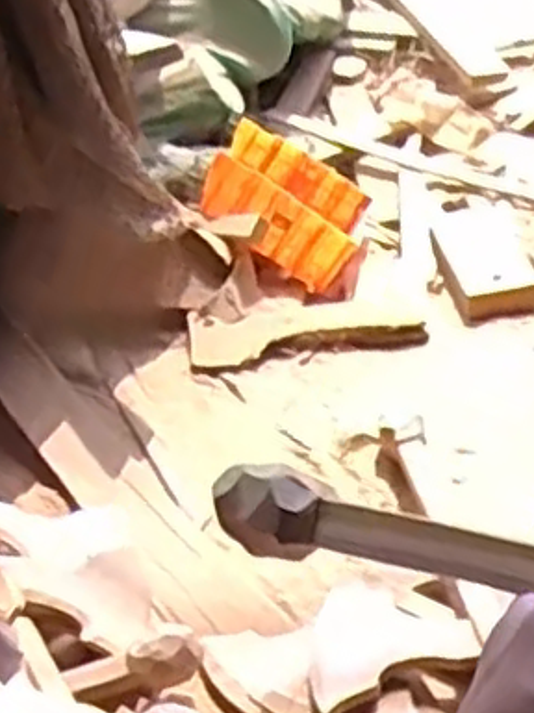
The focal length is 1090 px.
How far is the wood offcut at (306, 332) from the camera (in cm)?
143.5
